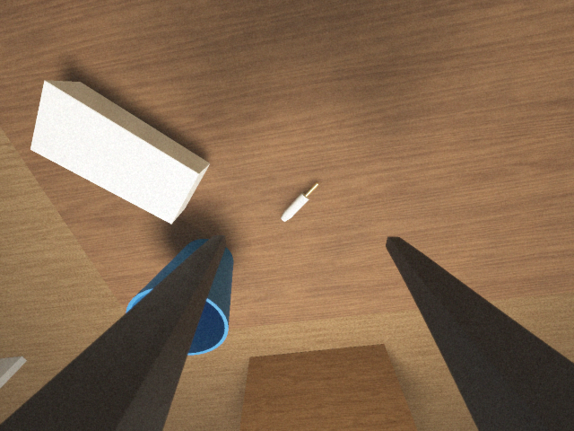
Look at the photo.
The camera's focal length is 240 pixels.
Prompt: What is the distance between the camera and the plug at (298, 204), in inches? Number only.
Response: 9.3

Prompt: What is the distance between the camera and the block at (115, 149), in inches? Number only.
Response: 7.4

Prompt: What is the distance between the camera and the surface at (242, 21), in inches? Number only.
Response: 7.0

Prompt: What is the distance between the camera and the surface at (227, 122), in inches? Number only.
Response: 8.3

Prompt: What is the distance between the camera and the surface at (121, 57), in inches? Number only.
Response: 7.4

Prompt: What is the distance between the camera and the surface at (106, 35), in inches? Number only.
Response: 7.2

